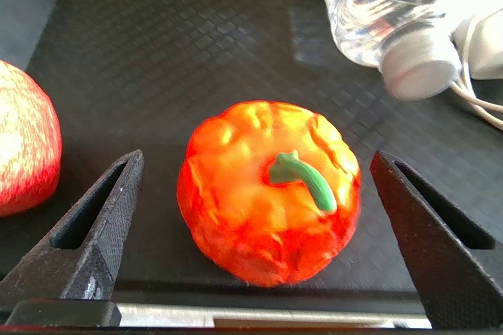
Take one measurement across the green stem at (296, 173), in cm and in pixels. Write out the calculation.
Actual span ≈ 2.2 cm
Opposite edges: (274, 162), (332, 193)
Span in the image = √((332 - 274)² + (193 - 162)²) = 66 px
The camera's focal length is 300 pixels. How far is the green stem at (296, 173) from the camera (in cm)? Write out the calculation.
Distance = focal length × actual span / span in the image = 300 × 2.2 / 66 = 10.0 cm
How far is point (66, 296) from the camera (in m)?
0.061
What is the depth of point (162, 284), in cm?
14.6
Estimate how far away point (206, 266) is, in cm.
14.9
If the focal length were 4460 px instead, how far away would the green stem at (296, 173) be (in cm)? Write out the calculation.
Distance = focal length × actual span / span in the image = 4460 × 2.2 / 66 = 148.7 cm
